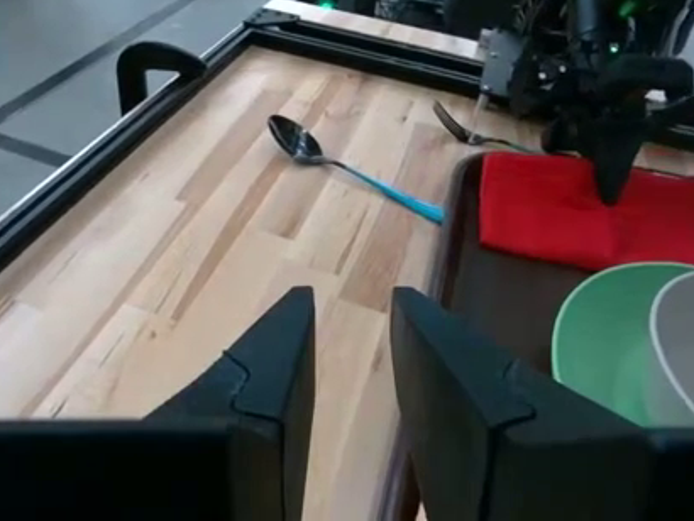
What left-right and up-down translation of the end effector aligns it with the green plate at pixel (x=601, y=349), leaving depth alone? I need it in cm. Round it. right: 19 cm, down: 16 cm
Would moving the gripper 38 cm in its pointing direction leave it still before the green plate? no
